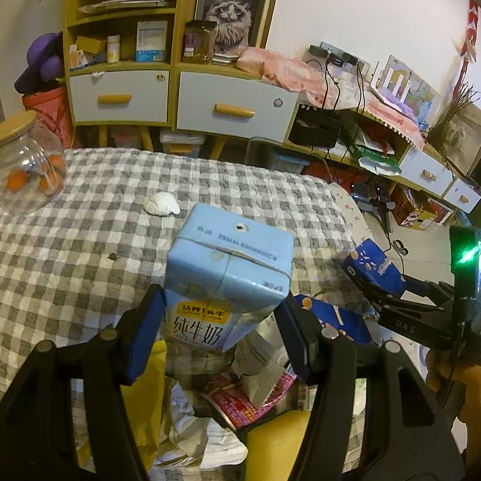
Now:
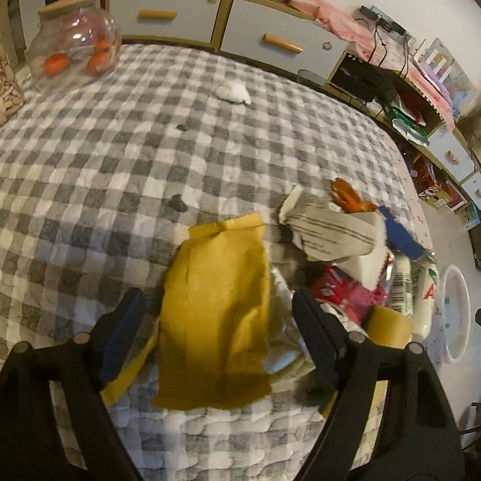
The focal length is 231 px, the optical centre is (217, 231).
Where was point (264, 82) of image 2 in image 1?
[199, 178]
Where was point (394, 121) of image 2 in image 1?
[360, 160]
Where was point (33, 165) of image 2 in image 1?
[7, 291]
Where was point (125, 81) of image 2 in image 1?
[71, 203]
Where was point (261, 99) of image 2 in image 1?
[193, 202]
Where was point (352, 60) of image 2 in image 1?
[306, 110]
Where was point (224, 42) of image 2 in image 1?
[179, 120]
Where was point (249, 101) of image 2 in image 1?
[177, 211]
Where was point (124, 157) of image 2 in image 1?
[69, 289]
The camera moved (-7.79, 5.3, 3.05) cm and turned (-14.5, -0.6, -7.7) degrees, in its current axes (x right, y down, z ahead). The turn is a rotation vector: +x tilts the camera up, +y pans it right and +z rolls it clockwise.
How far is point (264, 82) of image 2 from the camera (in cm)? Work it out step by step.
Match in image 1: (199, 178)
Lens distortion: too large to triangulate
Depth by eye ≈ 28.6 cm
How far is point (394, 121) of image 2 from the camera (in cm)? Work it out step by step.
Match in image 1: (360, 160)
Lens distortion: too large to triangulate
Depth by eye ≈ 59.5 cm
